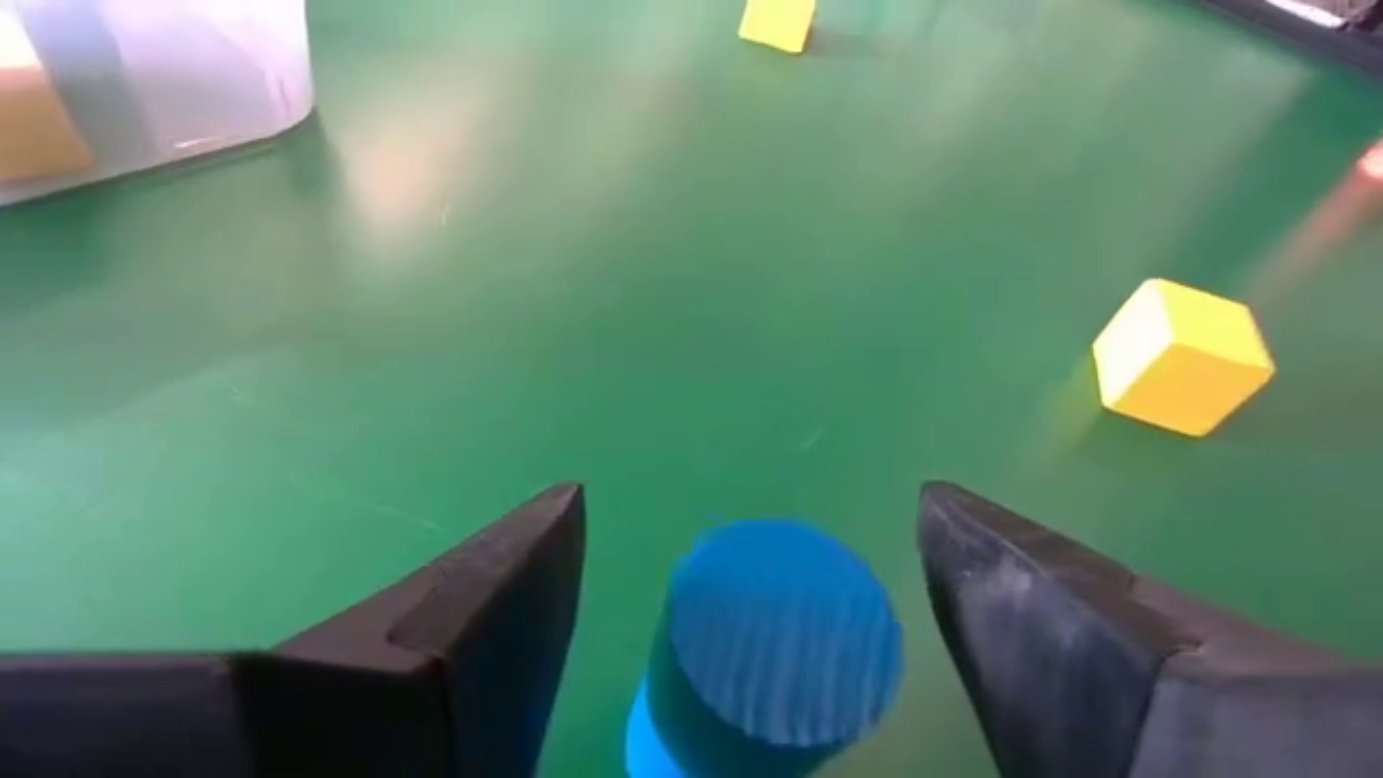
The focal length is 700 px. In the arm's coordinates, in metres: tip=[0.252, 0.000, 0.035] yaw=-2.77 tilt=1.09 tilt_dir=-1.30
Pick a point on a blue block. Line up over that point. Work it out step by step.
Blue block: pixel (770, 647)
Where the gripper would land: (703, 638)
Offset right in the image ≈ -0.006 m (measured parallel to the ground, though from here the point appears right of the landing spot)
Offset up in the image ≈ -0.028 m
Image right, in the arm's axes = (cos(yaw), sin(yaw)) = (cos(-2.77), sin(-2.77)) = (-0.932, -0.363)
Image up, in the arm's axes = (-sin(yaw), cos(yaw)) = (0.363, -0.932)
Move = offset right × image right + offset up × image up = -0.006 × (-0.932, -0.363) + (-0.028) × (0.363, -0.932) = (-0.005, 0.028) m
New position = tip + move = (0.252, 0.000) + (-0.005, 0.028) = (0.247, 0.028) m
Distance to move = √((-0.005)² + 0.028²) = 0.028 m
Lined up before the move (within 0.02 m)? 0.028 ≥ 0.02, so no
